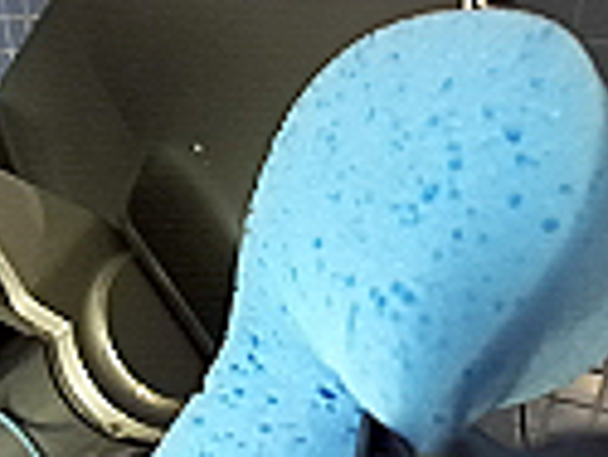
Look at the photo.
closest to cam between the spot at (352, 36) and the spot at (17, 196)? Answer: The spot at (352, 36) is closer.
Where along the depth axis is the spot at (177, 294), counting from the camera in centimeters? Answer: Around 25.8 centimetres.
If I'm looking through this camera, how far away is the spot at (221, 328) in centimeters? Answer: About 25.9 centimetres.
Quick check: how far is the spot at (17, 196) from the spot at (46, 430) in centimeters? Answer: My estimate is 13.6 centimetres.
